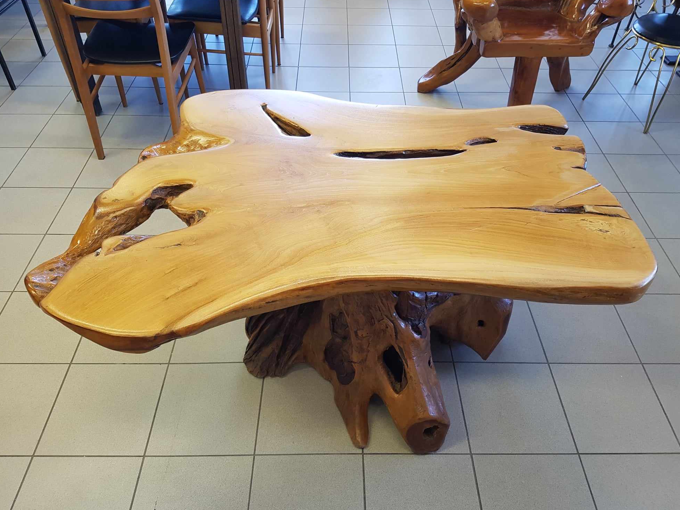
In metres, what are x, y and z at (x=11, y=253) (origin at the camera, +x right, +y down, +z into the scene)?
(-1.36, -0.01, 2.13)

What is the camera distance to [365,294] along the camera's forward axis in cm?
143

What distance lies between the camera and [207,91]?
10.3ft

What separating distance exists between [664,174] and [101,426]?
9.09ft

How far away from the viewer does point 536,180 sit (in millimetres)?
1321

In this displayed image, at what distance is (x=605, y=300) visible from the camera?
107 centimetres

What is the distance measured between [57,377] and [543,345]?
66.7 inches

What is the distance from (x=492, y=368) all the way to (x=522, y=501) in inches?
17.4

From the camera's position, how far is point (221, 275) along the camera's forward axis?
105cm

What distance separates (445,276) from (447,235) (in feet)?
0.45

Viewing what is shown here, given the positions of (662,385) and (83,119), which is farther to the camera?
(83,119)

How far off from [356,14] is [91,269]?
11.7 ft

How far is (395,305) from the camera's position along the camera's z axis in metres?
1.47

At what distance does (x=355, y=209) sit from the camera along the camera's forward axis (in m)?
1.22

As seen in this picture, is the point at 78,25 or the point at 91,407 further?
the point at 78,25

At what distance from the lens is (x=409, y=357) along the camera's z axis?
1.46 metres

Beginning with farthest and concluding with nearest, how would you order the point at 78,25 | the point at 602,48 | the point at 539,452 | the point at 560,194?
the point at 602,48
the point at 78,25
the point at 539,452
the point at 560,194

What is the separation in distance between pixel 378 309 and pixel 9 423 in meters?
1.22

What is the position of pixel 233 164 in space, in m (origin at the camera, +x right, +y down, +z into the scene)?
(-0.28, -0.24, 1.36)

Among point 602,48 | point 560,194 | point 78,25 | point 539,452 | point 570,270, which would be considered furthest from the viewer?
point 602,48

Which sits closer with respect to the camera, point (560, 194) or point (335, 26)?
point (560, 194)

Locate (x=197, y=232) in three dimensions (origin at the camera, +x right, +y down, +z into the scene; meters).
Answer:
(-0.32, -0.05, 1.16)

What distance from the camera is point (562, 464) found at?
1.53m
